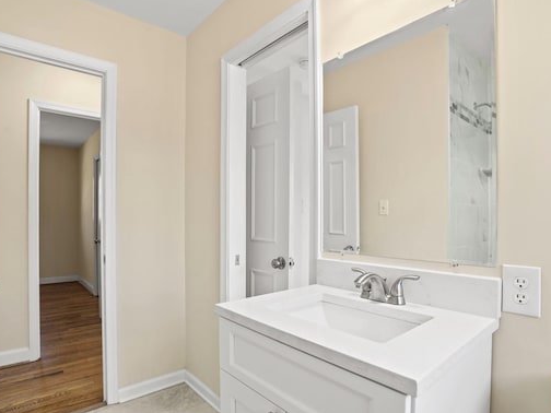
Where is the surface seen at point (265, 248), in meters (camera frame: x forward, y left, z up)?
(2.22, 0.07, -0.27)

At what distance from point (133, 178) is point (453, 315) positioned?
1.95m

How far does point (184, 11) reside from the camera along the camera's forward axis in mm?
2174

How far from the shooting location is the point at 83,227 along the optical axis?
579cm

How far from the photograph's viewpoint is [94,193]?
500 centimetres

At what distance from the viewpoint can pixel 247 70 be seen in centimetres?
234

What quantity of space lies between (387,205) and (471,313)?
0.43 m

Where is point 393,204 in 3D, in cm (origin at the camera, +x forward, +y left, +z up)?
(125, -41, 1)

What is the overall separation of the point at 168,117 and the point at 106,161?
534mm

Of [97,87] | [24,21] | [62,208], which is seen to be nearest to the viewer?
[24,21]

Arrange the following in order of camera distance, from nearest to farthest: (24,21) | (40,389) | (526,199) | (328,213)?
(526,199)
(328,213)
(24,21)
(40,389)

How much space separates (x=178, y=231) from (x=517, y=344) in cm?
202

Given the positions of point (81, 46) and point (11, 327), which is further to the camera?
point (11, 327)

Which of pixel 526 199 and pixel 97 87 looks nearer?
pixel 526 199

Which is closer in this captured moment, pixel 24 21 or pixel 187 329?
pixel 24 21

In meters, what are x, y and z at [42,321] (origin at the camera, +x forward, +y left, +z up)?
(3.70, 2.55, -1.26)

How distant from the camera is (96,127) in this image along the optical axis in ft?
15.5

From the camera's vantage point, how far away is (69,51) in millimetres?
2019

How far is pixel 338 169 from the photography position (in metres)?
1.42

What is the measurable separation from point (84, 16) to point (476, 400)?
2.61 metres

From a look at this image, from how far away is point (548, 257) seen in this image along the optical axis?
91 cm

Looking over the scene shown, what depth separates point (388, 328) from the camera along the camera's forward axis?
3.53 feet

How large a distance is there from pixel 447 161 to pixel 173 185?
1.82 meters
